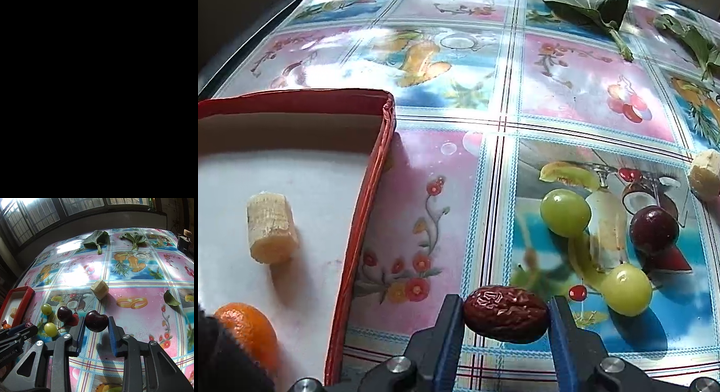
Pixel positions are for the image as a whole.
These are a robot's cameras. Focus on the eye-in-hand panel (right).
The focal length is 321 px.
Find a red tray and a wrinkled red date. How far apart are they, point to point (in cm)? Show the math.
Red tray: pixel (364, 203), depth ≈ 13.1 cm
Wrinkled red date: pixel (506, 313), depth ≈ 11.1 cm
Difference in the image plane ≈ 7.4 cm
Depth difference = 13.1 - 11.1 = 2.0 cm
Straight-line distance = √(difference in the image plane² + depth difference²) = √(7.4² + 2.0²) = 7.7 cm
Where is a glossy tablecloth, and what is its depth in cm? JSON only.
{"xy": [427, 193], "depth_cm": 17.3}
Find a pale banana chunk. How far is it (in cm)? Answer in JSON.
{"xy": [707, 174], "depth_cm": 17.9}
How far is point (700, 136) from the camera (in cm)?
23.2
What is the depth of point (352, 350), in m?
0.13
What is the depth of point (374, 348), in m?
0.13
